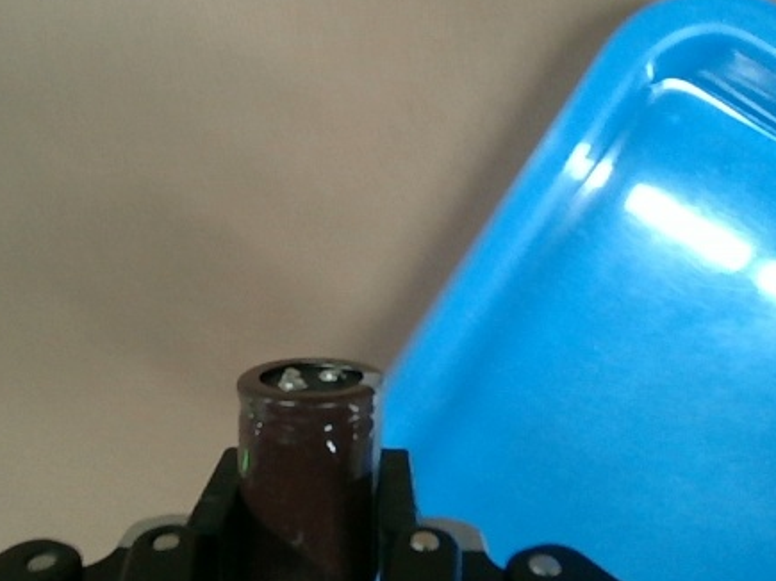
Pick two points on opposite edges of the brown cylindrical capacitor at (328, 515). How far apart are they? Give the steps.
True size ≈ 2.3 cm
Opposite edges: (250, 515), (373, 515)
Size in the image = 373 - 250 = 123 px
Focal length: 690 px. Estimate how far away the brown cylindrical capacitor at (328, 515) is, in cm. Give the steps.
Distance from the camera = focal length · true size / size in the image = 690 · 2.3 / 123 = 12.9 cm
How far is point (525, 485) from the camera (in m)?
0.262
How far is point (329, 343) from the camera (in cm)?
26.6
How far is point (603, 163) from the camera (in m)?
0.245
